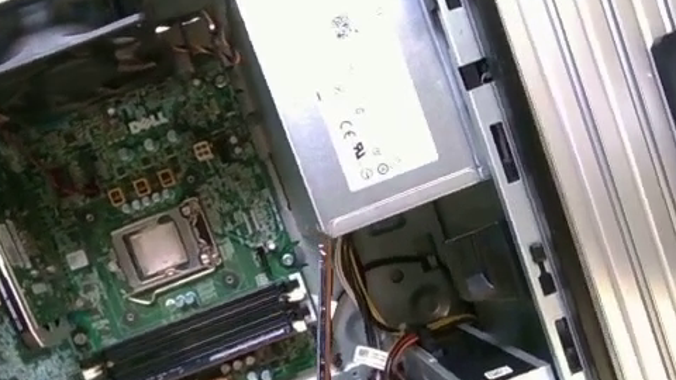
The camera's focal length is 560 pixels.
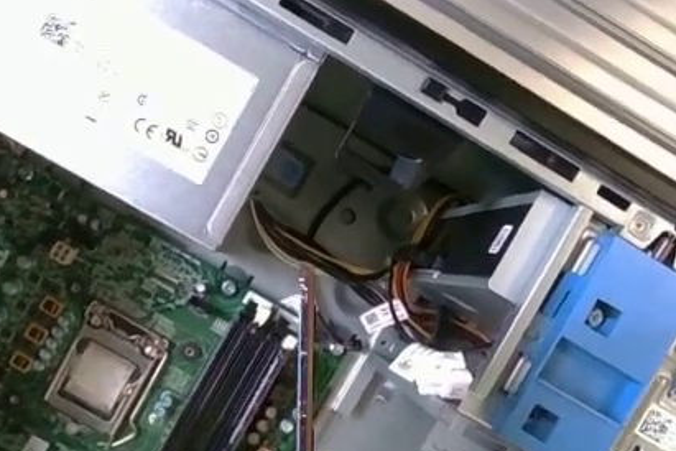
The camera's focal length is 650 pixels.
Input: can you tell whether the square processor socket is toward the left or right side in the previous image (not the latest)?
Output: Left
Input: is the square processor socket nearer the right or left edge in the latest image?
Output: Left
